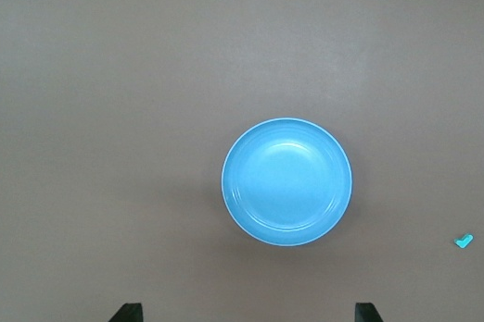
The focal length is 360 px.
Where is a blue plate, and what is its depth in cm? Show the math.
Pixel: (287, 182)
Opposite edges: (240, 136), (332, 227)
Apparent span = √((332 − 240)² + (227 − 136)²) = 129 px
True span ≈ 19.8 cm
Distance from the camera = focal length × true span / apparent span = 360 × 19.8 / 129 = 55.3 cm
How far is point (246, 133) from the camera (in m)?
0.534
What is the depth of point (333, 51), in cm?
53.3
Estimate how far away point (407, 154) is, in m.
0.551
